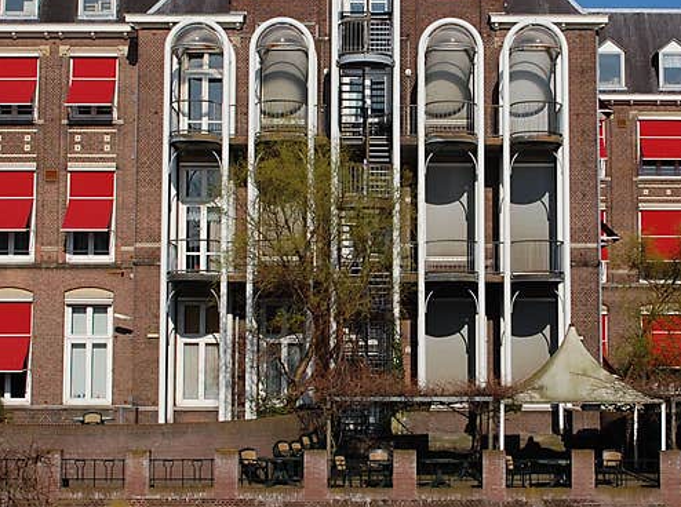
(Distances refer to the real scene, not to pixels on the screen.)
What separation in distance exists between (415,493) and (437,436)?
925 centimetres

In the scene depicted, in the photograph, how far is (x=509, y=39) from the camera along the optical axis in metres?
40.3

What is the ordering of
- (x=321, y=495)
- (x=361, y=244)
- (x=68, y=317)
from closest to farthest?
(x=321, y=495)
(x=361, y=244)
(x=68, y=317)

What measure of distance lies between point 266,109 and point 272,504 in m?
16.8

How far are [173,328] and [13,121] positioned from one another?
10.1m

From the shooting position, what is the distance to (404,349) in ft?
133

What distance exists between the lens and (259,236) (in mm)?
37833

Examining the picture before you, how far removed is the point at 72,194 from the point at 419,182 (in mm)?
13257

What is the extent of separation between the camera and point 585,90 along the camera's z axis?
4140 centimetres

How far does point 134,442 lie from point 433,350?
12.1 meters

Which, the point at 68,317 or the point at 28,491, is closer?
the point at 28,491

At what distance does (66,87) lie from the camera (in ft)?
149

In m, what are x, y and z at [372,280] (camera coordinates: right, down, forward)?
(1.01, 0.83, 38.37)

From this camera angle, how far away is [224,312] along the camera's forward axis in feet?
132

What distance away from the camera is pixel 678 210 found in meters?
51.9

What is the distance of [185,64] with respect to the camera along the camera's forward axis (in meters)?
42.9

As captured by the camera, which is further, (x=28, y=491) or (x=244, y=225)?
(x=244, y=225)

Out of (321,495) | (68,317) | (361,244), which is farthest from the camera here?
(68,317)

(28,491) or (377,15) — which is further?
(377,15)

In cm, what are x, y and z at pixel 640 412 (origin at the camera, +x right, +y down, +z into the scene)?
(902, 479, 3679)

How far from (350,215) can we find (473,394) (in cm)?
801

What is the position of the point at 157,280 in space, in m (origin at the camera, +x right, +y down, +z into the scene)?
(-6.12, 0.90, 41.87)

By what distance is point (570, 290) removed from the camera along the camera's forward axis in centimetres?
4026
